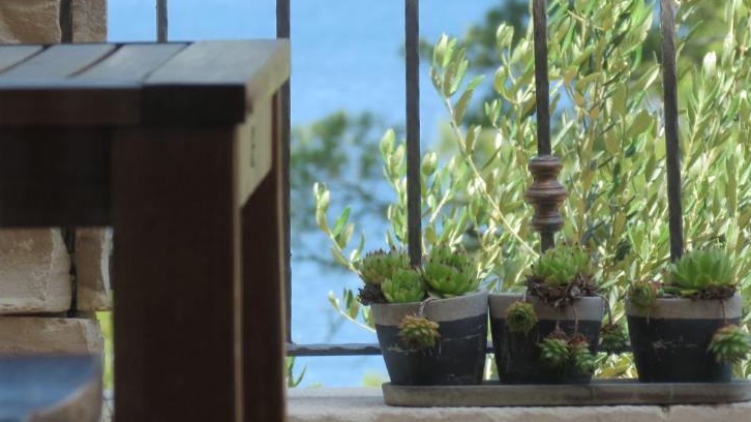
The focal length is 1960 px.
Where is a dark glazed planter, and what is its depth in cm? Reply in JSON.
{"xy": [450, 345], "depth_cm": 181.6}
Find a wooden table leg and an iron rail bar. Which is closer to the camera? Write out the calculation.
Wooden table leg: at (177, 274), depth ≈ 123.3 cm
Iron rail bar: at (490, 348), depth ≈ 192.8 cm
Comparison: 123.3 < 192.8
Closer: wooden table leg
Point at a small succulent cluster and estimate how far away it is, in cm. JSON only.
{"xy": [415, 280], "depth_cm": 181.7}
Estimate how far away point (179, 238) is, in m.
1.23
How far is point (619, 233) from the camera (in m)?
2.23
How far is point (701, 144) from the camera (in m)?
2.30
